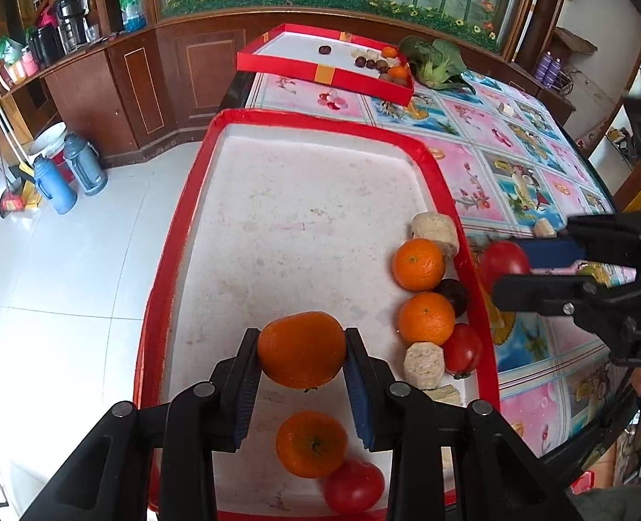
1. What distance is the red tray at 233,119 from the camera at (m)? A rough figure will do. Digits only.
0.23
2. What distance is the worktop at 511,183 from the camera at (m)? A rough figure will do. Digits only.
0.30
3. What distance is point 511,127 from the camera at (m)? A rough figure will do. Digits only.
0.41
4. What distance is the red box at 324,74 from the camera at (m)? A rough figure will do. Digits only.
0.33
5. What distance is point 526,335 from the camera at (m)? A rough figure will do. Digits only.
0.19
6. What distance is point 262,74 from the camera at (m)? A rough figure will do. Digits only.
0.34
